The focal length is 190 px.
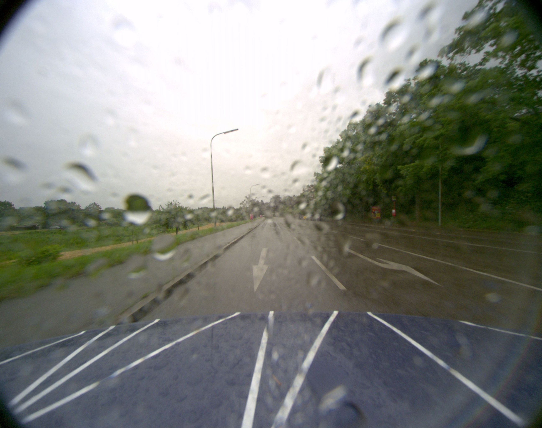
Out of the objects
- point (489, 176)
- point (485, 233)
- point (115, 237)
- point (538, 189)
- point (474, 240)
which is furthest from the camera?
point (115, 237)

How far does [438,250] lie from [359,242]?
3.31 m

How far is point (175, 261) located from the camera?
6.30 metres

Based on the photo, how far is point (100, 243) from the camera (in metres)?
31.4

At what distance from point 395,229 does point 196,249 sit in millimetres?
17562

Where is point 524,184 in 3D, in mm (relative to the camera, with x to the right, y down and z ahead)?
(19364, -2399, 14571)

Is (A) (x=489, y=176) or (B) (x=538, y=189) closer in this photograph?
(A) (x=489, y=176)

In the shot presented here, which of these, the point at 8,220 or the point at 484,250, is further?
the point at 8,220

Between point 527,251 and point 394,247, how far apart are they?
462 cm

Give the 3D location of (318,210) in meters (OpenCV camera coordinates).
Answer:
(12.00, -1.59, 49.68)

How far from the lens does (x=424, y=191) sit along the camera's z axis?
19136mm

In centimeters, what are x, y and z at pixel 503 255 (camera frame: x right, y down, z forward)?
(780, 132, 642)

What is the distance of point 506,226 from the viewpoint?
12.1m

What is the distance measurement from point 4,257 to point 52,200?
82.8 metres

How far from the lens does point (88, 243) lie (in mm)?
30369

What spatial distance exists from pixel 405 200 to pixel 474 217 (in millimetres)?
11599

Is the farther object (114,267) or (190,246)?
(190,246)

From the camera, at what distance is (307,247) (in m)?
9.08

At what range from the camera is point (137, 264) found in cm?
602

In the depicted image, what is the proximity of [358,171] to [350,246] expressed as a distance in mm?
19350

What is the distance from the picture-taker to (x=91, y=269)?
4.92 meters

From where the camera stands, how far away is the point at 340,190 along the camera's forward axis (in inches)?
1169

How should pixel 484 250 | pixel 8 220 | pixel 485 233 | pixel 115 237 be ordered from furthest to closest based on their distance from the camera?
pixel 8 220, pixel 115 237, pixel 485 233, pixel 484 250
